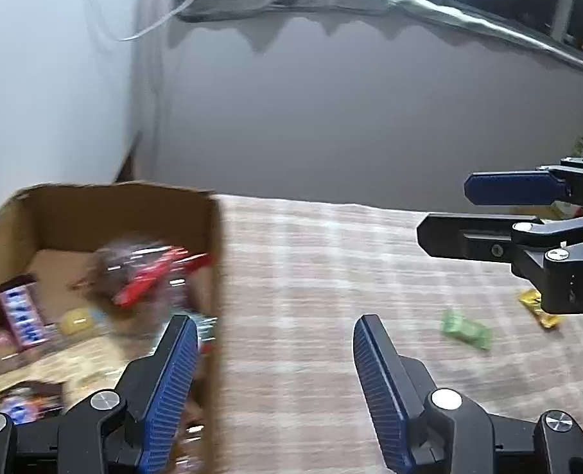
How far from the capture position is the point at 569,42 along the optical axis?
1.35 m

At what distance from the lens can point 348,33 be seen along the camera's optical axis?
26.22 inches

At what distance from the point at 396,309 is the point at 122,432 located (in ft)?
0.85

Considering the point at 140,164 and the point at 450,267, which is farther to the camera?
the point at 140,164

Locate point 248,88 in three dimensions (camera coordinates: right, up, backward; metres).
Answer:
(-0.081, 0.285, -0.721)

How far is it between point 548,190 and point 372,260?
188 mm

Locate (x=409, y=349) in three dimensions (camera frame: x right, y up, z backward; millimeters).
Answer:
(87, -82, -272)

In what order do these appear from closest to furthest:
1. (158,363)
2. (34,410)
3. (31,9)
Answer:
(158,363)
(34,410)
(31,9)

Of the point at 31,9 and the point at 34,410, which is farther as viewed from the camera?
the point at 31,9

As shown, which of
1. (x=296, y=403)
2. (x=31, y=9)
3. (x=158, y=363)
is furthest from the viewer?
(x=31, y=9)

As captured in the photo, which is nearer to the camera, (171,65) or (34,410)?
(34,410)

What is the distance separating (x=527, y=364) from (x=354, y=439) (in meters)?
0.17

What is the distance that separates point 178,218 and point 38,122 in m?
0.19

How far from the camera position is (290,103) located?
74.5 cm

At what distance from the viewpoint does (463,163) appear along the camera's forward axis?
86.3 centimetres

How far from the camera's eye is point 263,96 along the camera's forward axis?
733 millimetres

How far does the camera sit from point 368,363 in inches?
4.06

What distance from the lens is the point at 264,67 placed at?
2.283 feet

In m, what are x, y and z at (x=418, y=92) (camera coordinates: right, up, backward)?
(0.265, 0.295, -0.749)

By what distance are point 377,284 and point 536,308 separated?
0.16 metres

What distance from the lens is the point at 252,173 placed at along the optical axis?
0.84m

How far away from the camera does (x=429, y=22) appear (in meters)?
0.66

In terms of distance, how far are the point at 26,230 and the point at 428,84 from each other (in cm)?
75.2
